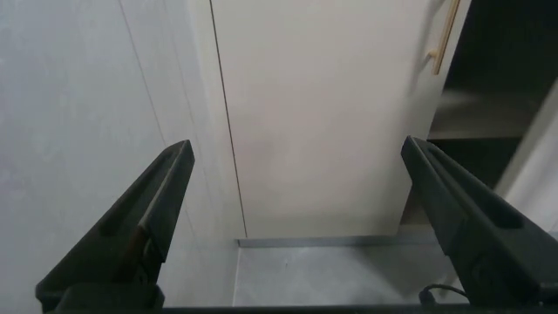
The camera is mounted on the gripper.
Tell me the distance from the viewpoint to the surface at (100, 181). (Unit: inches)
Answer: Estimated at 8.0 in.
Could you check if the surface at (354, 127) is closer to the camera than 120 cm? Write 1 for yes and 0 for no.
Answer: 1
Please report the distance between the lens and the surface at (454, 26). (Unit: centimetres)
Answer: 43.2 cm or so.
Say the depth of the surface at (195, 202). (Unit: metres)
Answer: The depth is 0.425 m.
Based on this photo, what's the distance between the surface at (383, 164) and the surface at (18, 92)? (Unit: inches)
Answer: It comes to 22.9 in.
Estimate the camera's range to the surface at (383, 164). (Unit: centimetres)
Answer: The camera is 60.1 cm from the surface at (383, 164).
